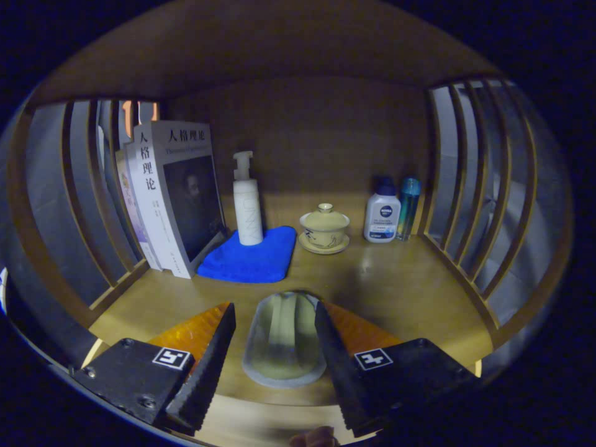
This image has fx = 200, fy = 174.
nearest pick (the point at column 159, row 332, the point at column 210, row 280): point at column 159, row 332
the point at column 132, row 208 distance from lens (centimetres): 22
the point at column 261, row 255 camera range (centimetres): 30
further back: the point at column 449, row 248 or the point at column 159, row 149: point at column 449, row 248
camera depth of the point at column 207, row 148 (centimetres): 31
